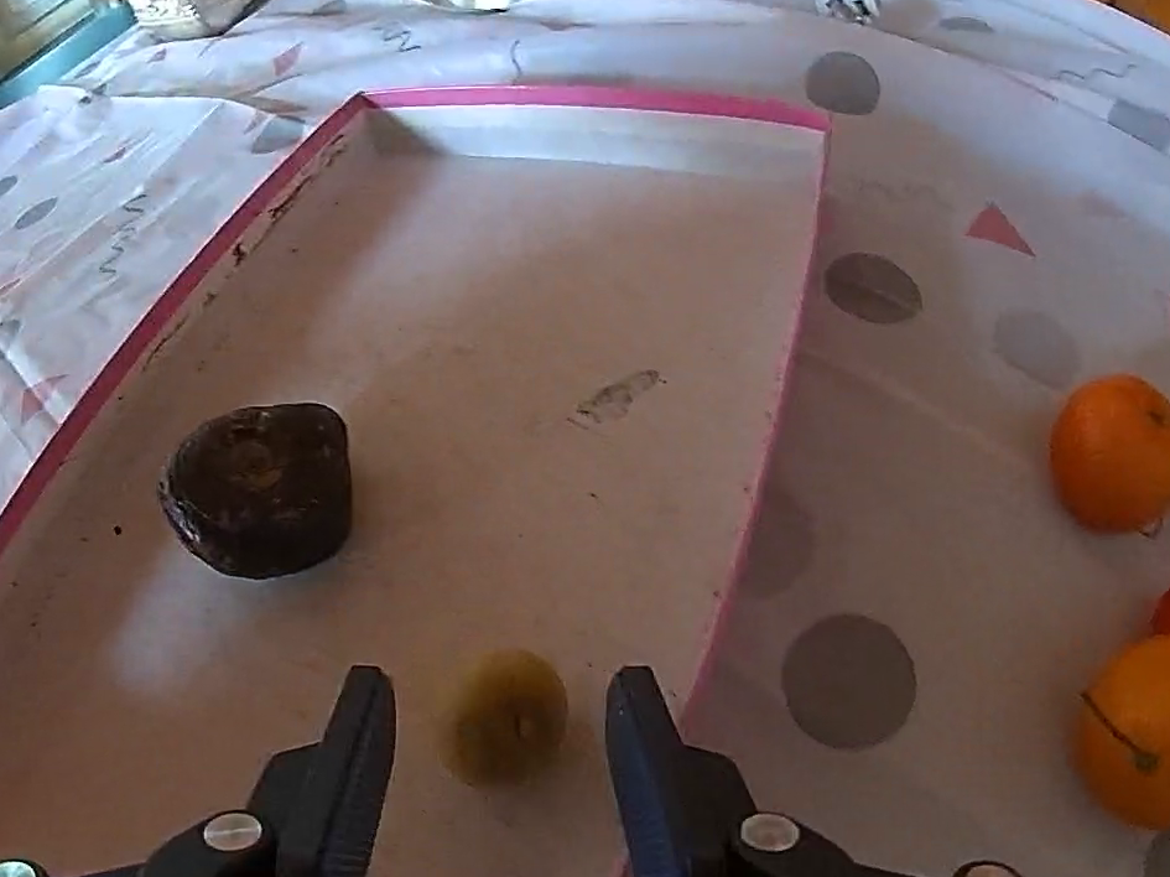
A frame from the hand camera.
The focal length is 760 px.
Question: the small yellow fruit at (x=504, y=724) how wide
Options: 4.3 cm | 1.4 cm | 2.5 cm
Answer: 2.5 cm

Question: Depth of the pink-rimmed tray from the viewer?
Options: 10.4 cm | 4.8 cm | 2.2 cm | 22.7 cm
Answer: 22.7 cm

